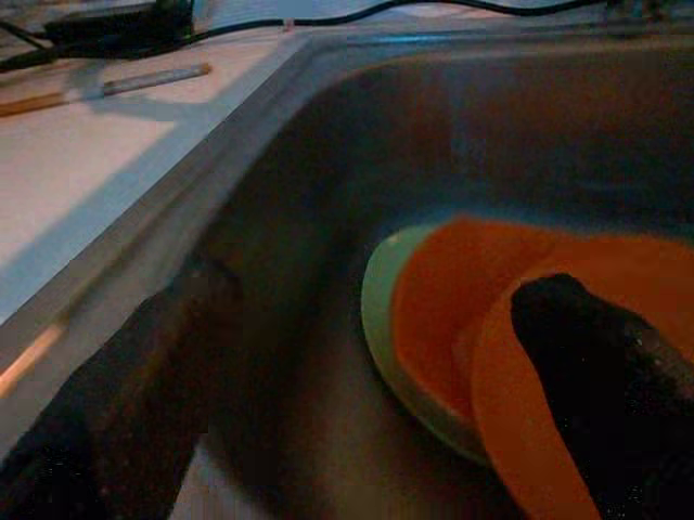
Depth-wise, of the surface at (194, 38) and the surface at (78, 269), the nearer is the surface at (78, 269).
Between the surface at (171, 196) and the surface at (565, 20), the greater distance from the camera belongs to the surface at (565, 20).
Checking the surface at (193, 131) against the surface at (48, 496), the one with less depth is the surface at (48, 496).
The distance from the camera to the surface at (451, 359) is 26 centimetres.
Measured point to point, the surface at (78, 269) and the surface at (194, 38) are 34 centimetres apart.
